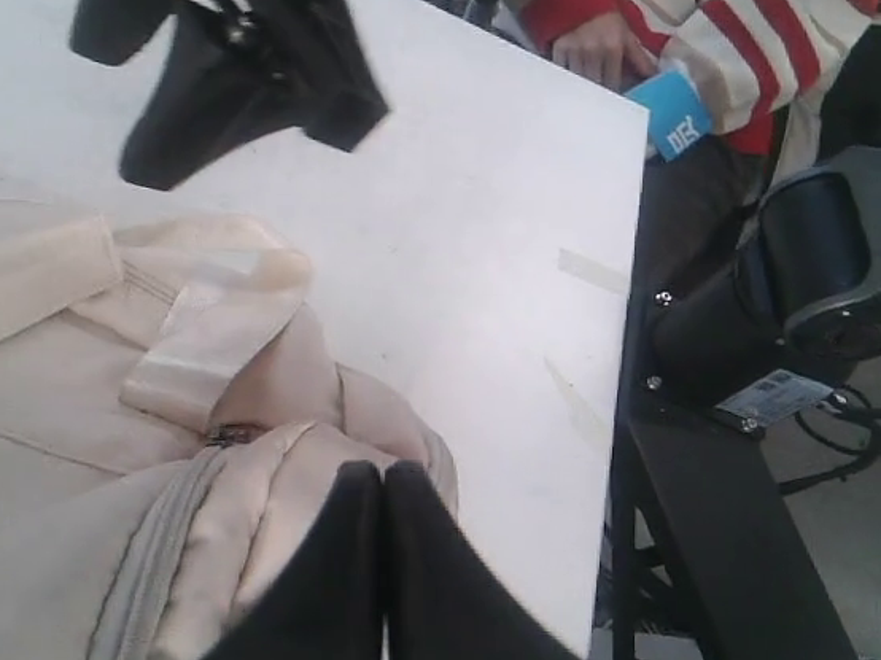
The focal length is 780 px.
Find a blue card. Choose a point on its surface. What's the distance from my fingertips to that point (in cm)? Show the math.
Where the fingertips would meet: at (380, 519), depth ≈ 12.0 cm
Blue card: at (678, 120), depth ≈ 81.1 cm
Ahead = object depth - fingertip depth = 81.1 - 12.0 = 69.1 cm
Right of the fingertips ≈ 31.6 cm
Down from the fingertips ≈ -22.8 cm
Straight-line distance = √(ahead² + right² + down²) = √(69.1² + 31.6² + (-22.8)²) = 79.3 cm
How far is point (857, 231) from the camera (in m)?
0.37
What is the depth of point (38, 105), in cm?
44.4
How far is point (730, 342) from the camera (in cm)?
44.5
